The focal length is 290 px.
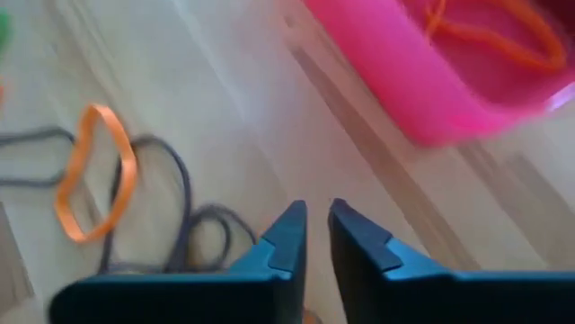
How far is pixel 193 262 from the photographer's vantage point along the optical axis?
145 mm

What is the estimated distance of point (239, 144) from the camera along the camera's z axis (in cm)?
15.8

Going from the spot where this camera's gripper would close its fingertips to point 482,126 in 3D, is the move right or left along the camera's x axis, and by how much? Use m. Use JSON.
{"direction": "right", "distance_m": 0.053}

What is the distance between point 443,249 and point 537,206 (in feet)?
0.173

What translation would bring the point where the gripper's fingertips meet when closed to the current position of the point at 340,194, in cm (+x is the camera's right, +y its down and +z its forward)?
(1.4, -0.2, 4.0)

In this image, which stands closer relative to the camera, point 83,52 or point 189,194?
point 189,194

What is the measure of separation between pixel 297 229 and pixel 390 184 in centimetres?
8.7

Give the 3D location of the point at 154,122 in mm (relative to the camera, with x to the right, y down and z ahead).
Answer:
(-78, -22, 162)

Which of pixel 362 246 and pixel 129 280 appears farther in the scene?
pixel 362 246

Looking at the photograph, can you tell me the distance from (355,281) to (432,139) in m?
0.090

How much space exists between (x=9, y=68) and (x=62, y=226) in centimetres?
10.5

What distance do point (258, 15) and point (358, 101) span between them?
80 millimetres

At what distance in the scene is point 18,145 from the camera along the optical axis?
16.3 centimetres

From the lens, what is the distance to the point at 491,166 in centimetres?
14.9

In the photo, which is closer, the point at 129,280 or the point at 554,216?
the point at 129,280

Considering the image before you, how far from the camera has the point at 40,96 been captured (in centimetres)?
16.9

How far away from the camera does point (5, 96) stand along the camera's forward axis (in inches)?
6.69

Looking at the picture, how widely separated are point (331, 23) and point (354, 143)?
64 mm

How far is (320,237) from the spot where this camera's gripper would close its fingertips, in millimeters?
41

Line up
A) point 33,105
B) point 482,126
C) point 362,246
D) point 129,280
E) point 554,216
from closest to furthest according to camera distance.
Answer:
point 129,280 → point 362,246 → point 482,126 → point 554,216 → point 33,105

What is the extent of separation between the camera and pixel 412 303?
0.047 meters

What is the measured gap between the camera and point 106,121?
15.8 centimetres

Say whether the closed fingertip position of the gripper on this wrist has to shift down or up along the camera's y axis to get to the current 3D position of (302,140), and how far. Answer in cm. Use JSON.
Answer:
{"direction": "up", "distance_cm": 3.0}

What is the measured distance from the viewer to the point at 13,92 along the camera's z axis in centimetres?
17.0

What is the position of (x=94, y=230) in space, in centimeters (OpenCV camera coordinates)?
(-10.2, 3.5, 14.8)

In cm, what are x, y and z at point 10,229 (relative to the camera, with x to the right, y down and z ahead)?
(-14.9, 3.5, 15.2)

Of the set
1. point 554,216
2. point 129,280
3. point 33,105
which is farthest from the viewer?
point 33,105
